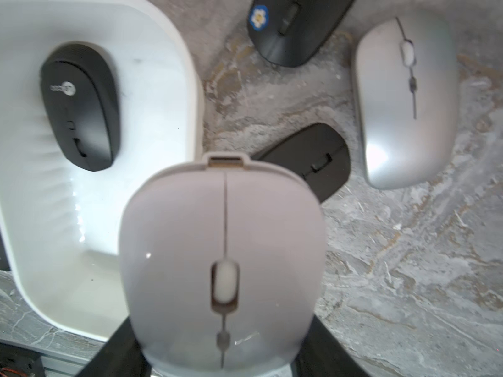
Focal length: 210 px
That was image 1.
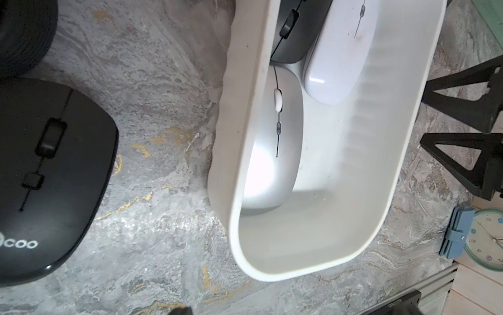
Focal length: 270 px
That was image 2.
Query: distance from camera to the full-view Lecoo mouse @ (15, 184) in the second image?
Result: 13.3 cm from the camera.
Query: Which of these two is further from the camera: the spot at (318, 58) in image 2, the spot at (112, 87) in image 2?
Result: The spot at (318, 58) in image 2, I'd say.
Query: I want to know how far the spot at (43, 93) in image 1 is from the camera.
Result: The spot at (43, 93) in image 1 sits about 14.7 cm away.
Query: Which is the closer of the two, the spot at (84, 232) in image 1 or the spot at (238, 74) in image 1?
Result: I'd say the spot at (238, 74) in image 1.
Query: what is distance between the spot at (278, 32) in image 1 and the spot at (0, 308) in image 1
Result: Roughly 48.2 cm in a straight line.
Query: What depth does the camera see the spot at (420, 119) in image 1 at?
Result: Roughly 16.0 cm from the viewpoint.
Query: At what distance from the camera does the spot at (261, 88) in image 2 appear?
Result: It's 13.4 cm away.
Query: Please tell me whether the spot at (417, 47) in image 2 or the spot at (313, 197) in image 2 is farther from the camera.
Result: The spot at (313, 197) in image 2, it's more distant.
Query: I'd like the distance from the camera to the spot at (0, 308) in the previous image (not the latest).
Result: It's 26.3 cm away.
